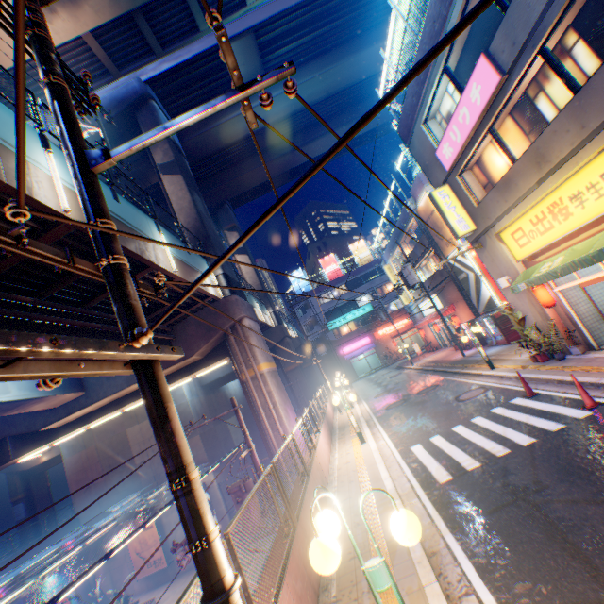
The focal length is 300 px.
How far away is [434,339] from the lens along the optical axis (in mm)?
33500

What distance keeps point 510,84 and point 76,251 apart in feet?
45.0

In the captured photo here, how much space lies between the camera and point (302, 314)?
5172 cm

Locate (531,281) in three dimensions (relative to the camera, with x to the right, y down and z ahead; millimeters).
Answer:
(8002, -707, 10516)

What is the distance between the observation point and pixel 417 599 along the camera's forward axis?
4.29 meters

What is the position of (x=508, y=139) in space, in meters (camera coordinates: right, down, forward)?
(7.14, -5.64, 10.46)

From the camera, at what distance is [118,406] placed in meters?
17.8

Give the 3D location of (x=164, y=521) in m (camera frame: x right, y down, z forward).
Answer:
(-11.18, 17.86, 24.58)

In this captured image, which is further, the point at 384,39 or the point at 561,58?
the point at 384,39

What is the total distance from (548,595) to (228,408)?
32966mm

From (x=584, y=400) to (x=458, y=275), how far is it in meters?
15.4

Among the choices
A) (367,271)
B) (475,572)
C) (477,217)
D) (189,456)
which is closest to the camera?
(189,456)

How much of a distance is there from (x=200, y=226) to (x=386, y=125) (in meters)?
28.6

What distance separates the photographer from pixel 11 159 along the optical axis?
253 inches

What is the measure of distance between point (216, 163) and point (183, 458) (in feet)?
106

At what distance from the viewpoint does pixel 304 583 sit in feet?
16.0

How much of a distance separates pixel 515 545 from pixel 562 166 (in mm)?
9360

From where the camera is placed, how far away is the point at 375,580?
2.74 metres

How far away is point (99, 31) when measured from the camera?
16406 mm

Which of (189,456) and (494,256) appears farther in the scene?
(494,256)

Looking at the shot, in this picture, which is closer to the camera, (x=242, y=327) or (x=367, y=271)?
(x=242, y=327)

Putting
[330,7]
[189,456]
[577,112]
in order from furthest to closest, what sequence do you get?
1. [330,7]
2. [577,112]
3. [189,456]

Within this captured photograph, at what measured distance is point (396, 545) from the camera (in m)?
5.58
